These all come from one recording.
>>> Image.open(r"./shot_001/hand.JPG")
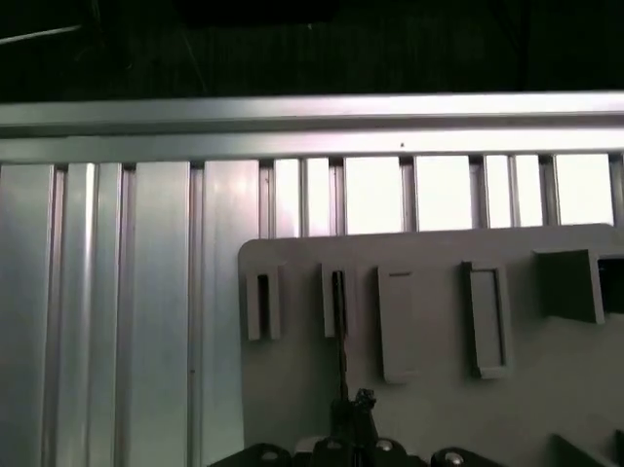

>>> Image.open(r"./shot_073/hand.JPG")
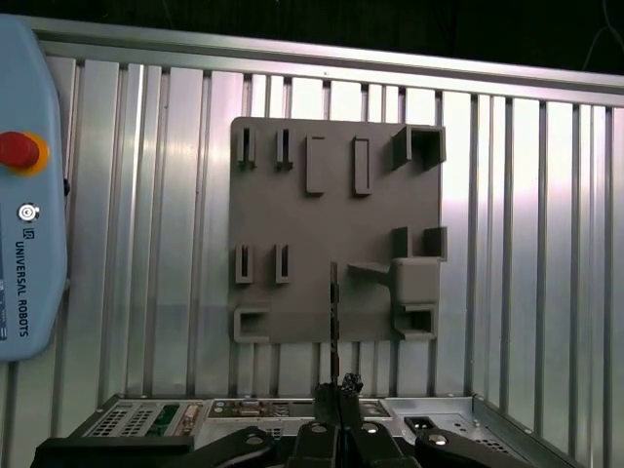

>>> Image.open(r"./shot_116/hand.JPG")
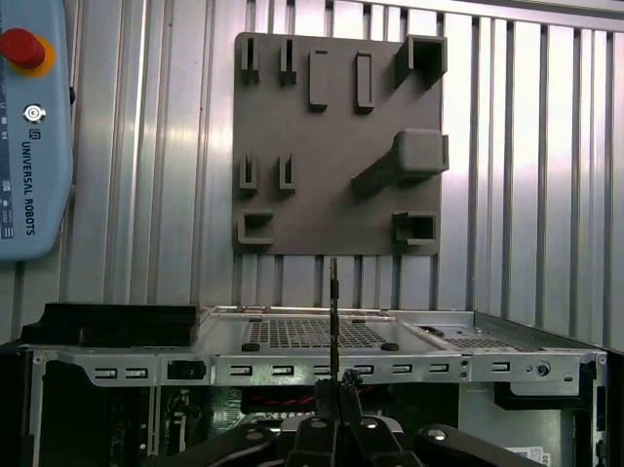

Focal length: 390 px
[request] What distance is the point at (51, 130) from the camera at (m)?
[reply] 0.323m
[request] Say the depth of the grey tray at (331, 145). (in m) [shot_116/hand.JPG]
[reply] 0.379m
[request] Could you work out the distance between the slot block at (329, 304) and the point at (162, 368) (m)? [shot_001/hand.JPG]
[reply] 0.099m
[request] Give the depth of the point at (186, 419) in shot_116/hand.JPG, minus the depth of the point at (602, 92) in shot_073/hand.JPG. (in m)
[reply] -0.138m
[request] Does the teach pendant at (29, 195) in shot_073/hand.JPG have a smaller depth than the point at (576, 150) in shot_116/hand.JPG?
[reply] yes
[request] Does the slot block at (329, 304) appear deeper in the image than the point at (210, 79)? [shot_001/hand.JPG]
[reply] no
